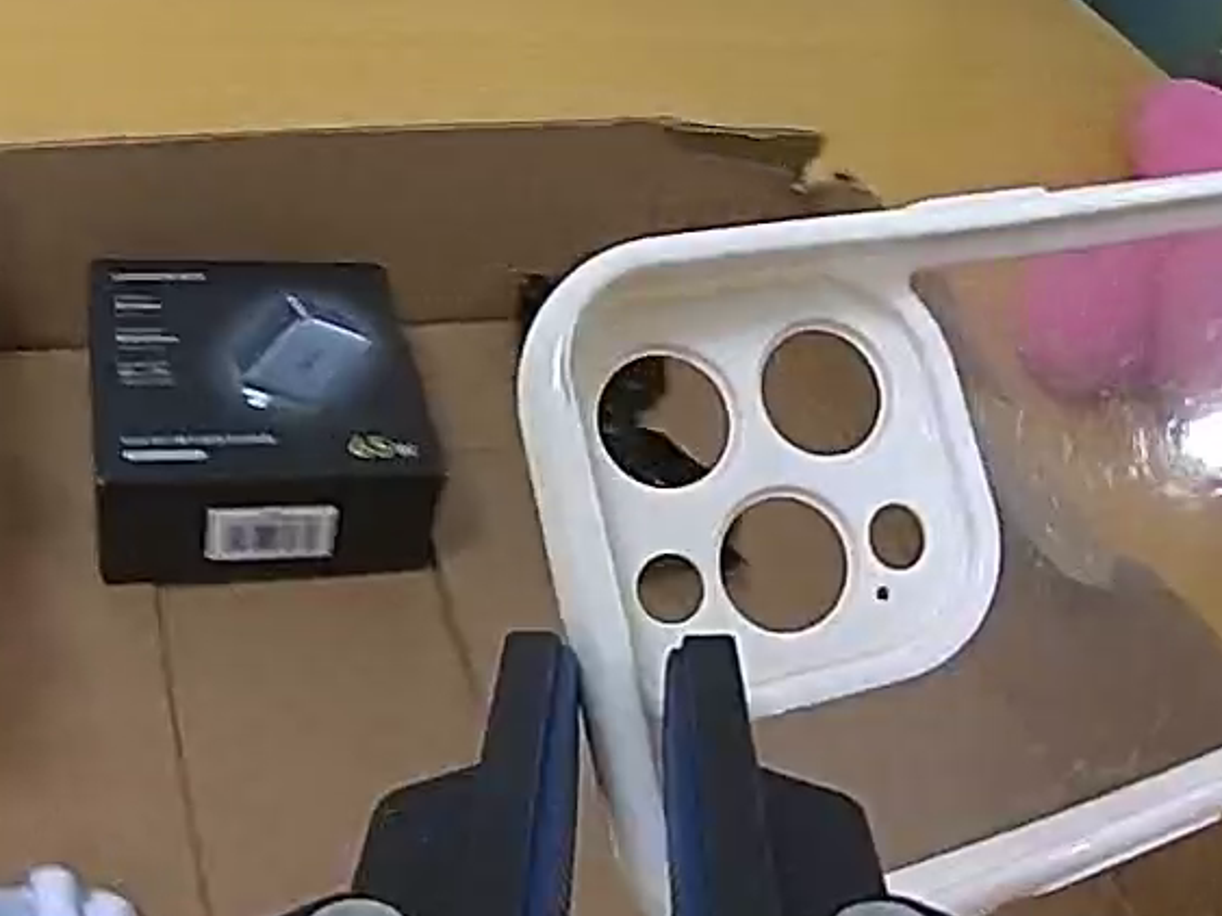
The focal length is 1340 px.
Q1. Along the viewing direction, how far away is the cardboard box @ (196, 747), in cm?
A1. 33.4 cm

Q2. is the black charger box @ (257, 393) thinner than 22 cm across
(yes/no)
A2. yes

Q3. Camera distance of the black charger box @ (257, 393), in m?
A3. 0.381 m

